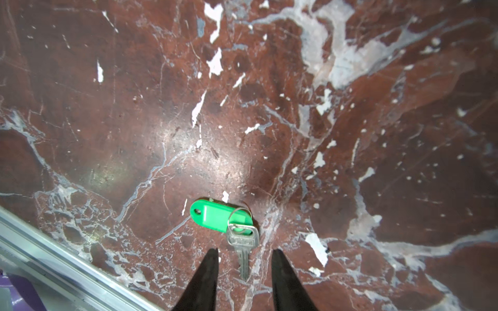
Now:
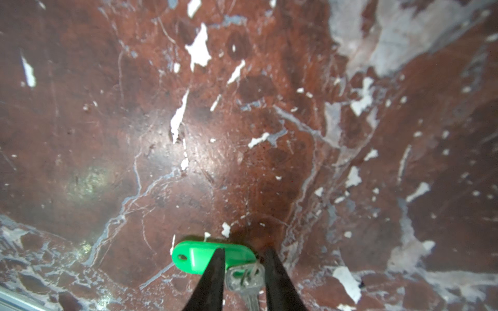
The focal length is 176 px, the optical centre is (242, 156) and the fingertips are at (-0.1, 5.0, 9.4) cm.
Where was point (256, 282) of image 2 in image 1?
[249, 241]
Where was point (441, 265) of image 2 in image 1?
[388, 236]
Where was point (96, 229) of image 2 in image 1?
[128, 191]
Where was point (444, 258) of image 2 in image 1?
[390, 230]
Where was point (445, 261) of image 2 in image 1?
[391, 233]
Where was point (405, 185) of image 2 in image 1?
[356, 169]
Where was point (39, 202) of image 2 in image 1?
[90, 167]
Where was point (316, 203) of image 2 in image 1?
[293, 179]
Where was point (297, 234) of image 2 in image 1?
[278, 203]
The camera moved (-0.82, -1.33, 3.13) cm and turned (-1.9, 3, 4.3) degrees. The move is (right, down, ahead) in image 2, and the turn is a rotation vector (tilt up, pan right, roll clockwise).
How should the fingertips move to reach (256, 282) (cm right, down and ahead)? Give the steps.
Match in image 1: (249, 241)
Lens distortion: small
Corrected for the turn = (249, 241) rotated by (1.9, -3, -4.3) degrees = (246, 233)
Disparity in y = 233 − 282 = -49 px
Pixels from centre = 233 − 156 = 77 px
Depth = (focal length × move down − pixels from centre × move ahead) ÷ disparity = (176 × (-1.33) − 77 × 3.13) ÷ (-49) = (-234.08 − 241.01) ÷ (-49) = -475.09 ÷ (-49) = 9.7 cm
Right of the camera ≈ 0.8 cm
Down from the camera ≈ 6.5 cm
From the fingertips = (right, down, depth) − fingertips = (0.8, 6.5, 9.7) − (-0.1, 5.0, 9.4) = (0.9, 1.5, 0.3) cm
Is that point where the fingertips would close? maybe
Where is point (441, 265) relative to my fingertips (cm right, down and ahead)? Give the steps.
Match in image 1: (388, 236)
Lens distortion: small
Corrected for the turn = (388, 236) rotated by (1.9, -3, -4.3) degrees = (376, 216)
Disparity in x = 376 − 441 = -65 px
Pixels from centre = 376 − 242 = 134 px
Depth = (focal length × move right − pixels from centre × move ahead) ÷ disparity = (176 × (-0.82) − 134 × 3.13) ÷ (-65) = (-144.32 − 419.42) ÷ (-65) = -563.74 ÷ (-65) = 8.7 cm
Right of the camera ≈ 9.8 cm
Down from the camera ≈ 5.0 cm
From the fingertips = (right, down, depth) − fingertips = (9.8, 5.0, 8.7) − (-0.1, 5.0, 9.4) = (9.9, 0.0, -0.7) cm
Is that point where the fingertips would close? no
